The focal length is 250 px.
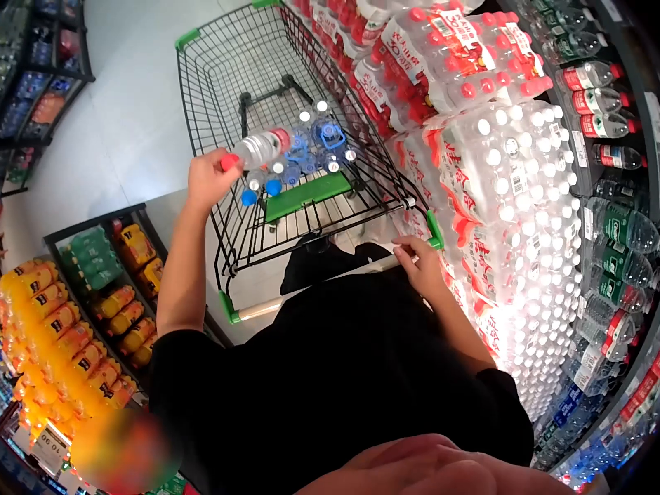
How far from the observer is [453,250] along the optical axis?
724 mm

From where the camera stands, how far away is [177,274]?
34.4 centimetres

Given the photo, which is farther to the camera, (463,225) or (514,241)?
(463,225)

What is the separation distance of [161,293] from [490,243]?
686 mm

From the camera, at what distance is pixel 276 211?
0.73 m

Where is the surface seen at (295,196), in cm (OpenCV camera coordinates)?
(-10.4, -15.5, 75.8)

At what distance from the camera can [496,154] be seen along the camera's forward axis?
1.279 feet

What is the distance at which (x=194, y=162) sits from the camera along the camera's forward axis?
1.162 ft

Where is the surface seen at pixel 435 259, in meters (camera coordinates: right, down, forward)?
(0.185, 0.021, 0.417)

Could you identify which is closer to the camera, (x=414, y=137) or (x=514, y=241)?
(x=514, y=241)

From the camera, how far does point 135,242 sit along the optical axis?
1.15 meters

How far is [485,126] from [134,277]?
1640 mm

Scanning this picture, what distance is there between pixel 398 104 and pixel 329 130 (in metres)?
0.22

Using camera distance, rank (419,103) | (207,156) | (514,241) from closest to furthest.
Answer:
1. (207,156)
2. (514,241)
3. (419,103)

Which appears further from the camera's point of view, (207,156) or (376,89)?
(376,89)

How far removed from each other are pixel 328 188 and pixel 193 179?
0.44 meters

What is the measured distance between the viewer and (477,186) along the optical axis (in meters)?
0.47

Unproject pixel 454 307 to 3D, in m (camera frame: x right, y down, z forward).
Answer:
(0.231, 0.109, 0.419)

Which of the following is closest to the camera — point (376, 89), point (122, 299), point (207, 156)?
point (207, 156)

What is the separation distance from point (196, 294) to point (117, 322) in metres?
0.93

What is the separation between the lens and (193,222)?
364mm

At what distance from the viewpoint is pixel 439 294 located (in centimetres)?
41.7

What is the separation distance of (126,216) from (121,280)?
437 millimetres
